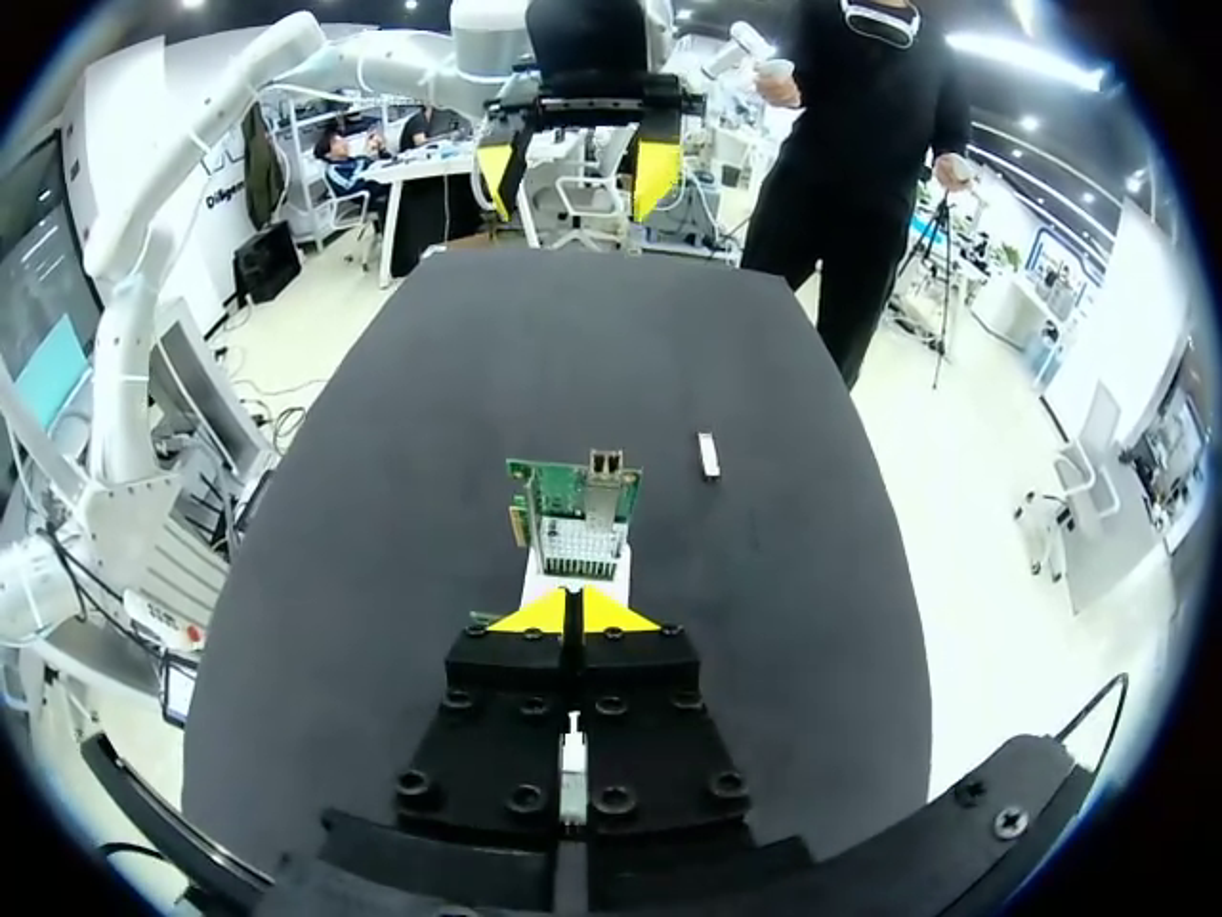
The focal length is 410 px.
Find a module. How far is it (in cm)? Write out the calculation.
Pixel: (569, 514)
Edges: (510, 515), (631, 515)
Span in pixels = 631 - 510 = 121 px
Real span ≈ 6.8 cm
Distance from the camera = focal length × real span / span in pixels = 410 × 6.8 / 121 = 23.0 cm
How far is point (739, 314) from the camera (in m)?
0.542
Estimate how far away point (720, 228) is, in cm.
226.9
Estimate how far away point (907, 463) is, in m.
1.362
